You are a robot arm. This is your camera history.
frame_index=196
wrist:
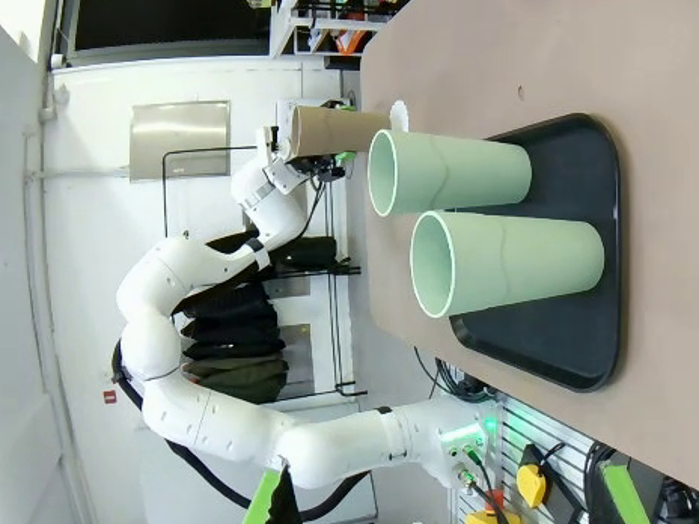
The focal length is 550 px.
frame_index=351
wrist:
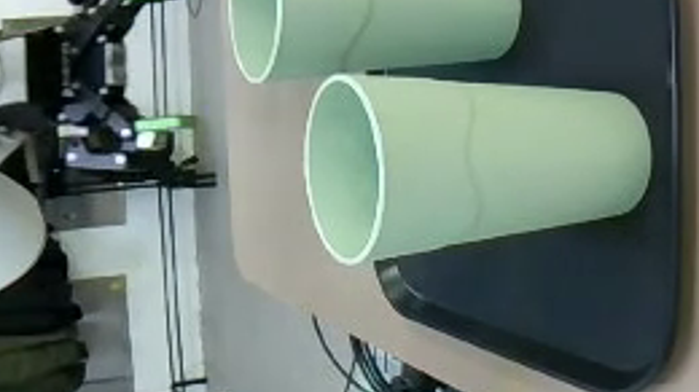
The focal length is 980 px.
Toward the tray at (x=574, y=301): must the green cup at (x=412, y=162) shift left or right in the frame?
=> right
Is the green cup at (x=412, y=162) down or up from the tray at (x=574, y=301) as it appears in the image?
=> up
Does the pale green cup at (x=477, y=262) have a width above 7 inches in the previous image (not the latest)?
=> no
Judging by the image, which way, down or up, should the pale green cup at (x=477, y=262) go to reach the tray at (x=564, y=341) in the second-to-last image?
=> down
